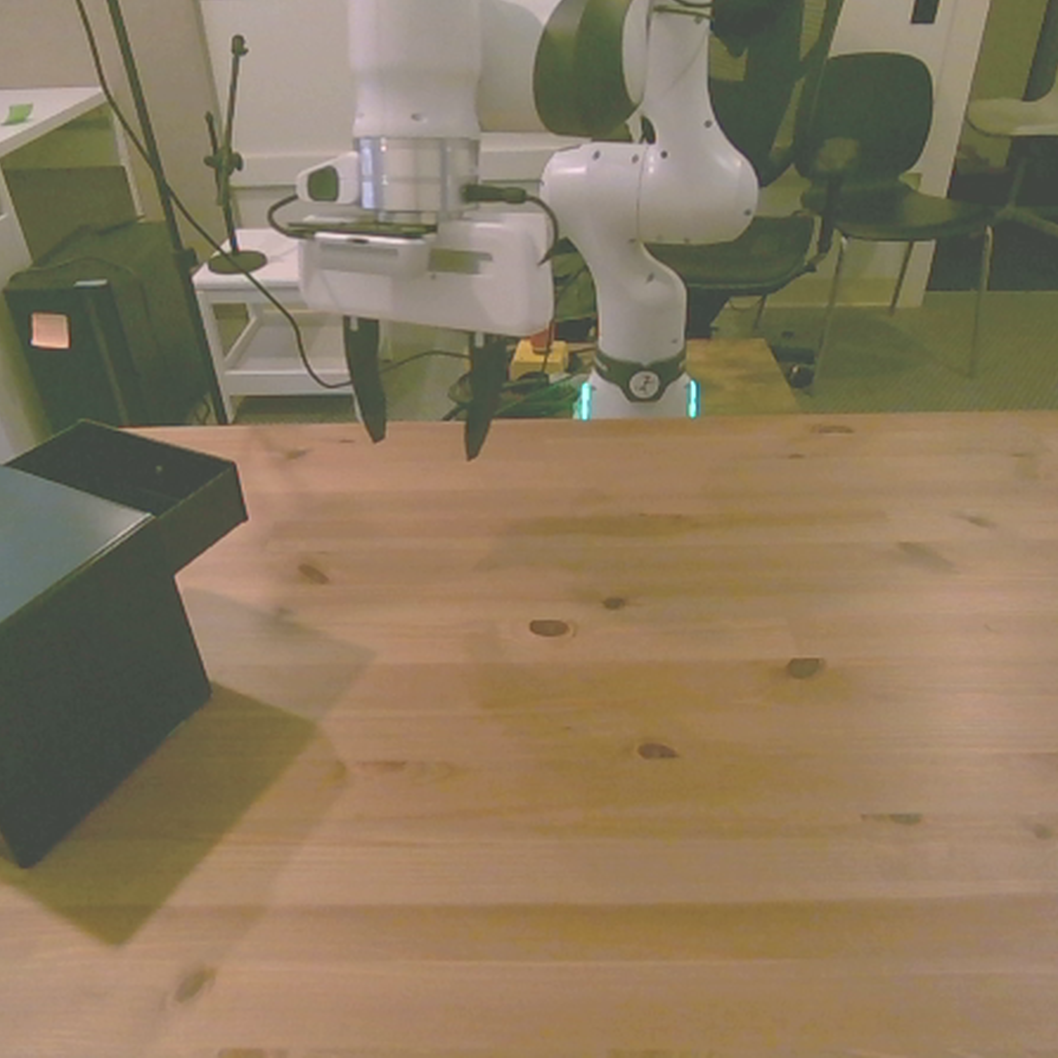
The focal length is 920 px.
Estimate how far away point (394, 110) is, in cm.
58.3
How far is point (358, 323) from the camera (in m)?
0.686
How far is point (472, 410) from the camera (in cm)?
66.1
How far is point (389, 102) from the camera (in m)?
0.583
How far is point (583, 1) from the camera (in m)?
0.600
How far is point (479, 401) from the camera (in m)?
0.657
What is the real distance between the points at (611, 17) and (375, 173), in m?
0.184
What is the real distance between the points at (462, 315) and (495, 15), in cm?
20.4
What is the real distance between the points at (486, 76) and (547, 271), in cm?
14.4
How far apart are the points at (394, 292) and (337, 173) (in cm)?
8.7
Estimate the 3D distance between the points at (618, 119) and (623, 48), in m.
0.047
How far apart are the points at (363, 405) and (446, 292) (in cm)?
12.5
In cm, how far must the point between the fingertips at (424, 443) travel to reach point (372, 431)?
4.3
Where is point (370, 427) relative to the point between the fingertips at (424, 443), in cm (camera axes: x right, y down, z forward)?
-4.3, -1.3, 0.6
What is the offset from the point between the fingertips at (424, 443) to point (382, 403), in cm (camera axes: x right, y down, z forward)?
-3.4, -3.2, 1.1
